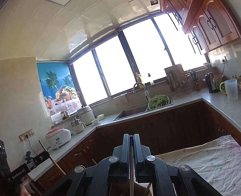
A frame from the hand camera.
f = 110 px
What's the depth to the rice cooker at [57, 135]?
a) 0.3 m
b) 1.1 m
c) 0.6 m
Answer: b
Okay, the spot at pixel [215, 63] versus the spot at pixel [224, 96]: which one's closer to the camera?
a) the spot at pixel [224, 96]
b) the spot at pixel [215, 63]
Answer: a
The spot at pixel [174, 98] vs the spot at pixel [85, 85], which is nearer the lens?
a) the spot at pixel [174, 98]
b) the spot at pixel [85, 85]
Answer: a
depth check: the spot at pixel [129, 84] beyond the spot at pixel [162, 150]?
a) No
b) Yes
Answer: b
